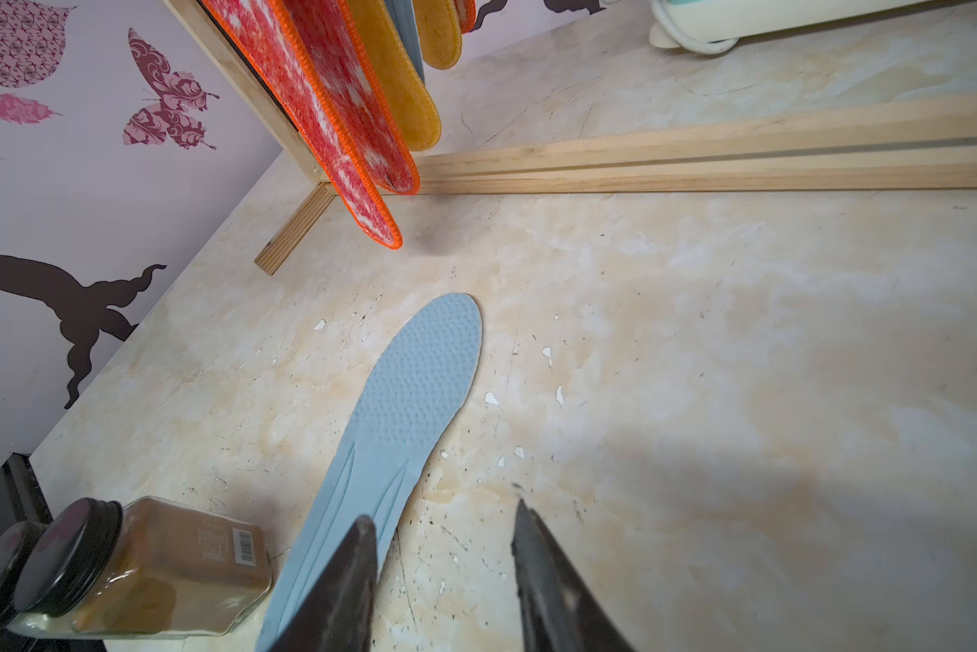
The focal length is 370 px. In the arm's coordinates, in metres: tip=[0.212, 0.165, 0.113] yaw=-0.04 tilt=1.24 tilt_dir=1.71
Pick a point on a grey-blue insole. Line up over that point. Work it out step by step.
Grey-blue insole: at (418, 384)
Going straight down, the gripper lands at: (550, 593)
Offset right in the image ≈ -0.068 m
Offset up in the image ≈ 0.114 m
Image right, in the arm's axes = (cos(yaw), sin(yaw)) = (cos(-0.04), sin(-0.04)) = (0.999, -0.040)
Image up, in the arm's axes = (-sin(yaw), cos(yaw)) = (0.040, 0.999)
Move = offset right · image right + offset up · image up = -0.068 · (0.999, -0.040) + 0.114 · (0.040, 0.999) = (-0.063, 0.117) m
Target = tip + move = (0.212, 0.165) + (-0.063, 0.117) = (0.149, 0.282) m
Length of the move = √((-0.063)² + 0.117²) = 0.133 m
Lined up before the move (within 0.02 m)? 0.133 ≥ 0.02, so no
